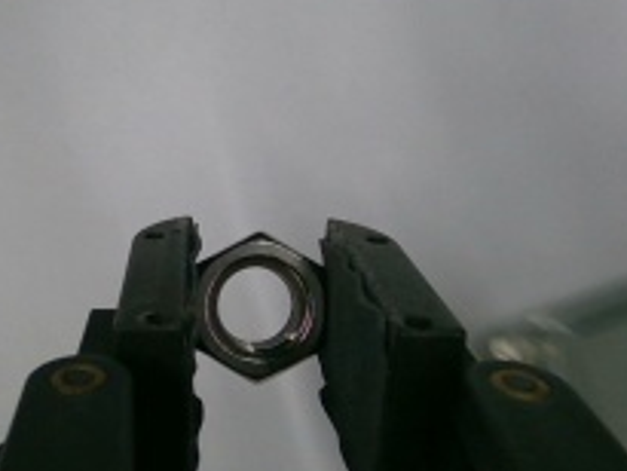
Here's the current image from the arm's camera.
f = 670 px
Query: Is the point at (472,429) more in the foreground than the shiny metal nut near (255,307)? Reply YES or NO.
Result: YES
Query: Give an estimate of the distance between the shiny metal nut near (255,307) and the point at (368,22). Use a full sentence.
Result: Measured point to point, the shiny metal nut near (255,307) and the point at (368,22) are 7.3 cm apart.
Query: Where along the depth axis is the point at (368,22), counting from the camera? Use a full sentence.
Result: Looking through the camera, the point at (368,22) is about 16.2 cm away.
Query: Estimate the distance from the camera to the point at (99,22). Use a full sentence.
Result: The distance between the lens and the point at (99,22) is 15.9 cm.
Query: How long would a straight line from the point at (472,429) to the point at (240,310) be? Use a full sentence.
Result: The distance from the point at (472,429) to the point at (240,310) is 8.5 cm.
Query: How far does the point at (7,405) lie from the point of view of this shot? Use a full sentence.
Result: In this image, the depth of the point at (7,405) is roughly 14.8 cm.
